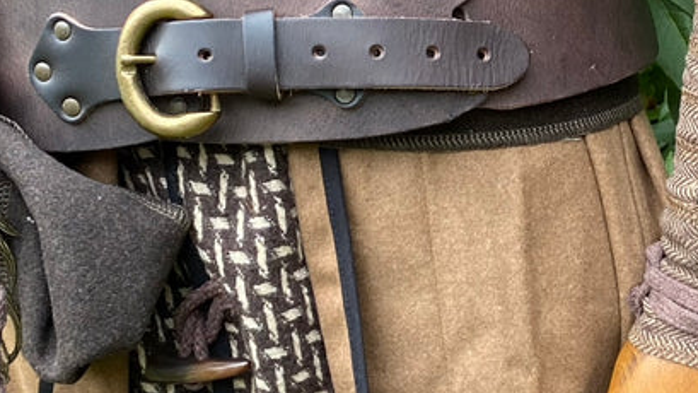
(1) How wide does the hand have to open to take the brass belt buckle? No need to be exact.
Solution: 5cm
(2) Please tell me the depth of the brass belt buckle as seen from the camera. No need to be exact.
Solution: 105cm
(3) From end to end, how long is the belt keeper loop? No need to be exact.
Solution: 4cm
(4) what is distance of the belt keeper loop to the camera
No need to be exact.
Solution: 105cm
